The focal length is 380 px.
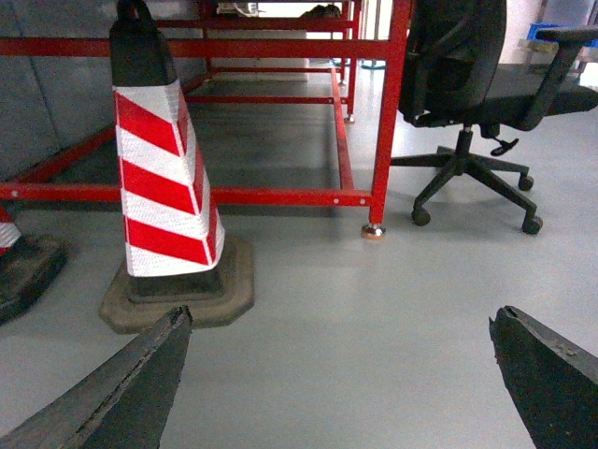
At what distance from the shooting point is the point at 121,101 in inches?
28.48

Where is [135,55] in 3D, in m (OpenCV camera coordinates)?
(-0.316, -0.332, 0.696)

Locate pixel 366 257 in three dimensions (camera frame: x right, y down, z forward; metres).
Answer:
(0.184, 0.074, 1.126)

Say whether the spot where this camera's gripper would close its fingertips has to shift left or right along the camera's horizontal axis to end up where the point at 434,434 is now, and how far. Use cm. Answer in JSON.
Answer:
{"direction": "right", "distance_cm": 22.4}

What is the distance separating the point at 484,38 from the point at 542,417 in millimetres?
1175

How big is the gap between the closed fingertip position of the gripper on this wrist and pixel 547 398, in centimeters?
4.9

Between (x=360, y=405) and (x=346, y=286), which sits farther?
(x=346, y=286)

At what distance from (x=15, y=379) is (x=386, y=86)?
42.20 inches

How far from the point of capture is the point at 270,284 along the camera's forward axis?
101.7 cm

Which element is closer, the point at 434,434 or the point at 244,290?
the point at 434,434

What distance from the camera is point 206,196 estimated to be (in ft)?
2.962

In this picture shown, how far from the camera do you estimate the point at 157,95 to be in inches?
28.67

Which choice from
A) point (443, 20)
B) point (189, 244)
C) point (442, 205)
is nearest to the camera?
point (189, 244)

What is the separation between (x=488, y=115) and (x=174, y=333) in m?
1.208

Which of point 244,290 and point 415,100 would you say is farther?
point 415,100

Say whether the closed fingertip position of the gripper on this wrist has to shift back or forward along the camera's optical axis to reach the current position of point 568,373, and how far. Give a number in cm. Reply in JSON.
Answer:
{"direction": "back", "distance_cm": 2.9}

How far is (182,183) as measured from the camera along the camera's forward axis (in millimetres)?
805

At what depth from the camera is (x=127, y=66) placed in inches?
27.64

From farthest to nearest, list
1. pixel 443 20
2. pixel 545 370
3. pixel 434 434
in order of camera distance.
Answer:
pixel 443 20, pixel 434 434, pixel 545 370

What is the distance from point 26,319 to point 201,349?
1.496 feet

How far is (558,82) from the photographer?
103.1 cm

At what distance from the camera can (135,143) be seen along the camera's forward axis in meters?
0.757

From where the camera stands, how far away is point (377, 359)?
0.812 metres

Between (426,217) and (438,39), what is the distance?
553 millimetres

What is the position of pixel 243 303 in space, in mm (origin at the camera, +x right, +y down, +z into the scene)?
(-151, 172, 915)

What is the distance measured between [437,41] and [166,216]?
2.977 feet

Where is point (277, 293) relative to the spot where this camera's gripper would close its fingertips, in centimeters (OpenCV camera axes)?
(-8.1, 13.6, 88.9)
